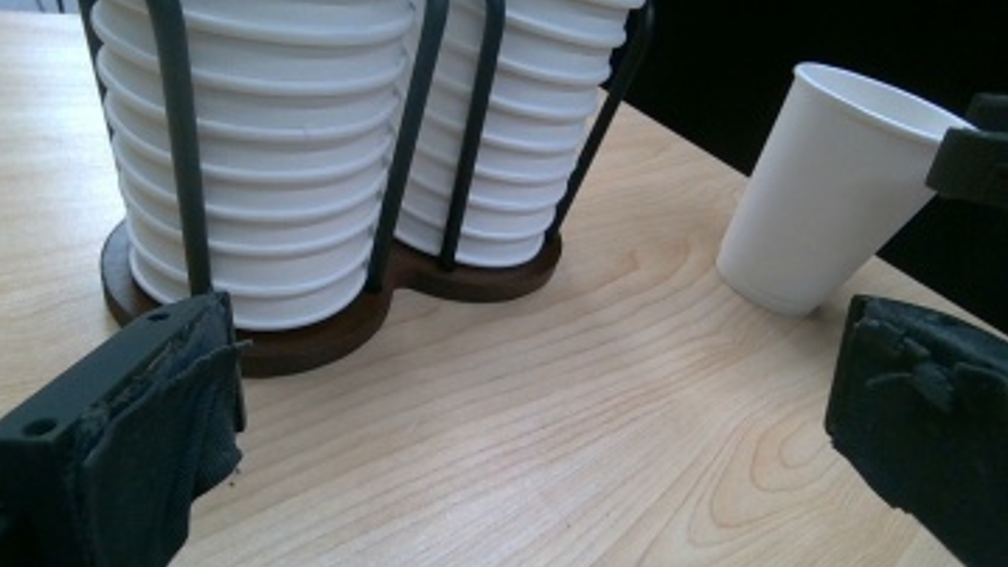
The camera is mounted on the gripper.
With pixel columns counted from the left edge, is the white paper cup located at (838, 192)'s column minus the centre column positive or negative?
positive

If a marble started at the white paper cup and rolled straight toward the right edge of the photo, would it cross the photo's centre line?
no

Using clock directions with 12 straight ahead, is the holder located at (287, 352) nearer 3 o'clock or 9 o'clock for someone behind the camera facing the same way?
9 o'clock

